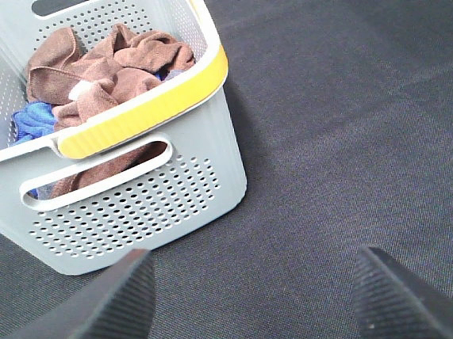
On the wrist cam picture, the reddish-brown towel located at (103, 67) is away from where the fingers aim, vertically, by 21 mm up.
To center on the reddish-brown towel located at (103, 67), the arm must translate left.
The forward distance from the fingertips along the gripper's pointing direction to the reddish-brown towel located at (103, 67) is 407 mm.
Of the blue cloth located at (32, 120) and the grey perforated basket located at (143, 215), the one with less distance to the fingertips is the grey perforated basket.
